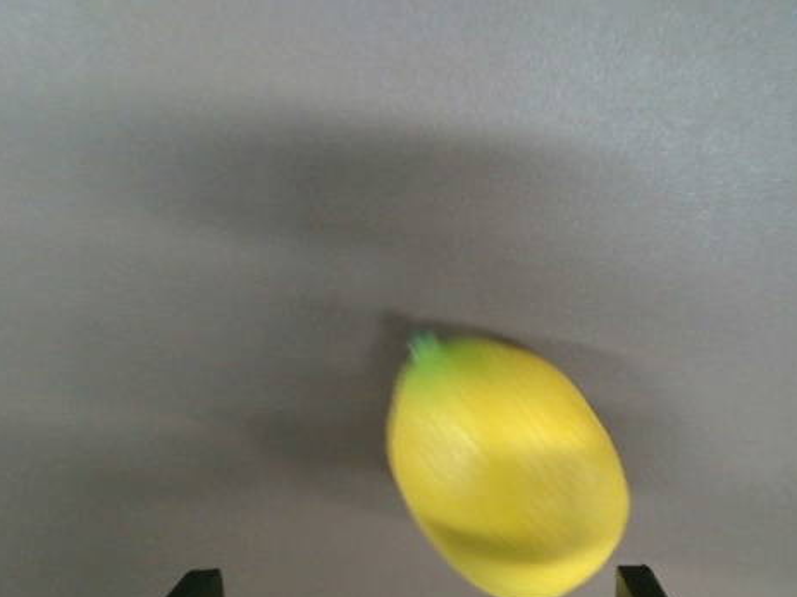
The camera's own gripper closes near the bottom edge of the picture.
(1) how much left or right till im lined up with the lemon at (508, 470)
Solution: right 2.0 centimetres
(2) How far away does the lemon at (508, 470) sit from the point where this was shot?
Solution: 15.1 centimetres
